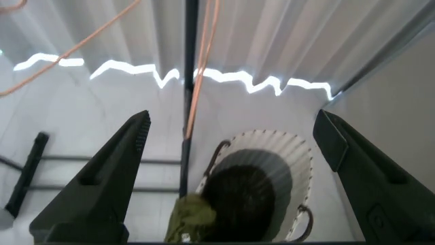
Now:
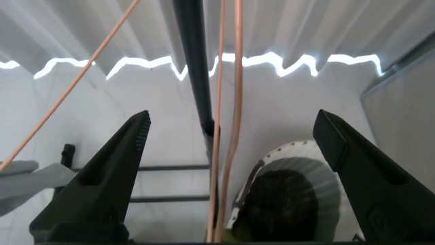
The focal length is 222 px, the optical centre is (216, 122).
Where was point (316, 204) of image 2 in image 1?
[273, 196]
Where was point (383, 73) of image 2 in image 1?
[332, 98]
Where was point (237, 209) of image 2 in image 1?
[205, 178]
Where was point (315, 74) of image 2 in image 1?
[278, 94]
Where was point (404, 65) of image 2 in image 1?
[346, 91]
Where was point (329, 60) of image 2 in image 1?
[290, 82]
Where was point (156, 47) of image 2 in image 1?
[143, 54]
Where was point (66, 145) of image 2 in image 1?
[40, 133]
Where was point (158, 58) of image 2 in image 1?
[143, 64]
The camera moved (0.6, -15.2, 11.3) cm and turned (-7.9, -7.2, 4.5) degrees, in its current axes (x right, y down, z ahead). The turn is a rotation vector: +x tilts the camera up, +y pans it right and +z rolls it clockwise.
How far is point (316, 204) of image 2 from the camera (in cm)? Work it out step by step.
Same point in image 1: (273, 196)
Lens distortion: small
Without the rotation = (273, 196) rotated by (7.9, 7.2, -4.5) degrees = (306, 160)
Disparity in y = 160 - 204 = -44 px
Pixels from centre = 160 - 122 = 38 px
Depth = (focal length * move down - pixels from centre * move ahead) / disparity = (222 * (-15.2) - 38 * 11.3) / (-44) = (-3374.4 - 429.4) / (-44) = -3803.8 / (-44) = 86.5 cm
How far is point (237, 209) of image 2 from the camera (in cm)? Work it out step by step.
Same point in image 1: (205, 178)
Lens distortion: small
Without the rotation = (205, 178) rotated by (7.9, 7.2, -4.5) degrees = (236, 146)
Disparity in y = 146 - 209 = -63 px
Pixels from centre = 146 - 122 = 24 px
Depth = (focal length * move down - pixels from centre * move ahead) / disparity = (222 * (-15.2) - 24 * 11.3) / (-63) = (-3374.4 - 271.2) / (-63) = -3645.6 / (-63) = 57.9 cm
